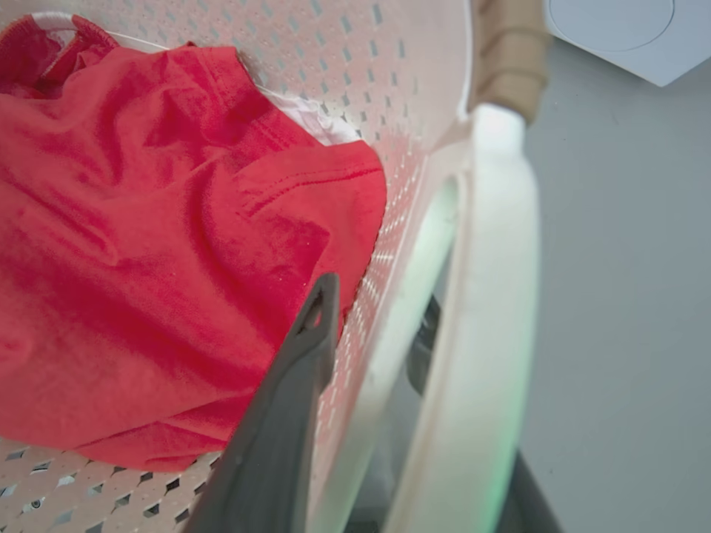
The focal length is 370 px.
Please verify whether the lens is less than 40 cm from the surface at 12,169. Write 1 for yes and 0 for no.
1

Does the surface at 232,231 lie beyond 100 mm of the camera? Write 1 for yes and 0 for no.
1

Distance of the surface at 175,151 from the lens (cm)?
22.1 cm

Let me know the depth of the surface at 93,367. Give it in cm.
18.4 cm

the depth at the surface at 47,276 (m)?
0.192 m

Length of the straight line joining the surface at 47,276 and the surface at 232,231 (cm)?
9.8 cm

